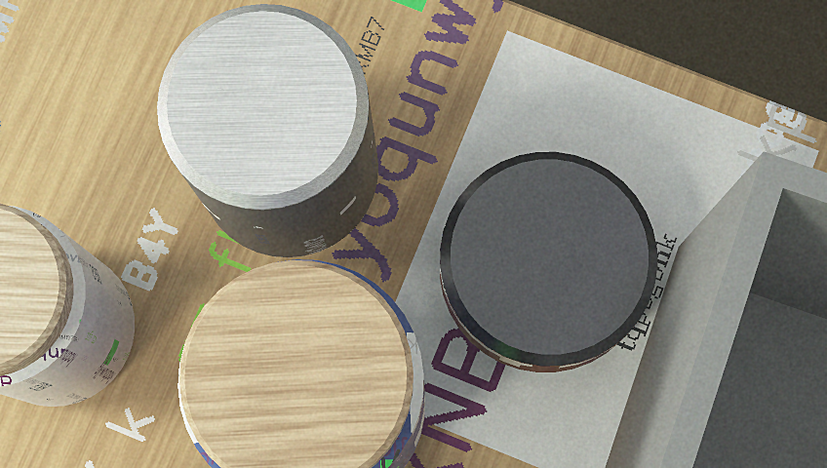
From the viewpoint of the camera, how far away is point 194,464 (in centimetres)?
63.8

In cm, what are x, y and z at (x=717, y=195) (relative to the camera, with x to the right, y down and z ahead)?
(12.5, -1.6, 65.5)

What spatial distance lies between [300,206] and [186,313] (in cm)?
11.6

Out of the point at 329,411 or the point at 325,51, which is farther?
the point at 325,51

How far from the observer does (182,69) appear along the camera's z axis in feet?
1.816

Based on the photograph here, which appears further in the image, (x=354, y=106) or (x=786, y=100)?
(x=786, y=100)

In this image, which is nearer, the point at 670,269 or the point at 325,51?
the point at 325,51

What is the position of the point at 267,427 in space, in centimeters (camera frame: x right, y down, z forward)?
(-4.6, 6.1, 50.0)

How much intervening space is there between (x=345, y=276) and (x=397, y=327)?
23 millimetres

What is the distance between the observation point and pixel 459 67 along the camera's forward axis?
2.186 feet

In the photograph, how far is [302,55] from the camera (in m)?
0.554

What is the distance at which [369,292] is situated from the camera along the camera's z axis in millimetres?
507

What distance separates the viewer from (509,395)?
64.2cm

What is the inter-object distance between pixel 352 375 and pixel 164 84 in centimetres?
12.9

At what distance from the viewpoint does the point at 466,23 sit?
0.670 m

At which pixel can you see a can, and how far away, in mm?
(547, 261), 616 mm

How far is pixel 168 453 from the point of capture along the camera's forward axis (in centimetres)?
63.9

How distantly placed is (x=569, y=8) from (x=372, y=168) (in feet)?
2.414
